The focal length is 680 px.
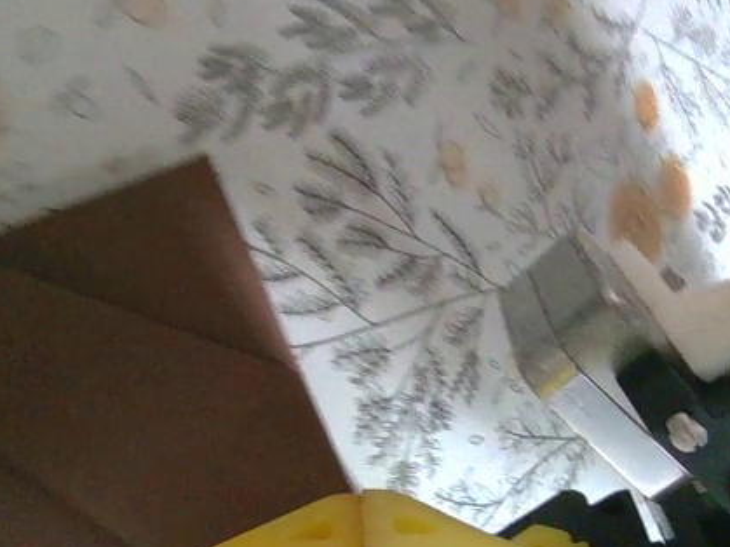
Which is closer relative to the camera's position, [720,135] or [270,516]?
[270,516]

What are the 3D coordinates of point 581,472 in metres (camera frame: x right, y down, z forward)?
(0.075, 0.069, 0.236)

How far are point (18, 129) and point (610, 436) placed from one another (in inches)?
4.83

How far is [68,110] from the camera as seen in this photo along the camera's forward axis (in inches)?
5.35

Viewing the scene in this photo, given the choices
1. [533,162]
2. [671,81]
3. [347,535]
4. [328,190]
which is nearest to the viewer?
[347,535]

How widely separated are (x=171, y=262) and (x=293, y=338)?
0.120 ft

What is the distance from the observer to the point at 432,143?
0.204 m

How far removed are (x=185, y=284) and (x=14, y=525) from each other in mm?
56

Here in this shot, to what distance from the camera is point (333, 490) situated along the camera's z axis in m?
0.166

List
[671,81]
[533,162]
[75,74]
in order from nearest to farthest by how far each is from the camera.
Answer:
[75,74] → [533,162] → [671,81]

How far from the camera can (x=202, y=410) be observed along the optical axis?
0.147 metres

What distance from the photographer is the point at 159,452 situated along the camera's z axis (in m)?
0.140

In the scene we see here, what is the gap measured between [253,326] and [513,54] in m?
0.140

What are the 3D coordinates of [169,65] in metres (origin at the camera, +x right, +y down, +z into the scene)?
(-0.044, -0.047, 0.151)

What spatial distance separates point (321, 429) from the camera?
0.546 feet

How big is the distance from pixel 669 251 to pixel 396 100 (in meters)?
0.160

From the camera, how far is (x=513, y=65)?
0.233 meters

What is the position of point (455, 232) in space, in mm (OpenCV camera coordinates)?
(27, -12, 206)

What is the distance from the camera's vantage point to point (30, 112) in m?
0.131

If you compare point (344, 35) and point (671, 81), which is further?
point (671, 81)

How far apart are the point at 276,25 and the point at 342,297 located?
71 mm

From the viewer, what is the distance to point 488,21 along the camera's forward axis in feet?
0.745

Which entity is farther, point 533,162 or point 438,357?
point 533,162
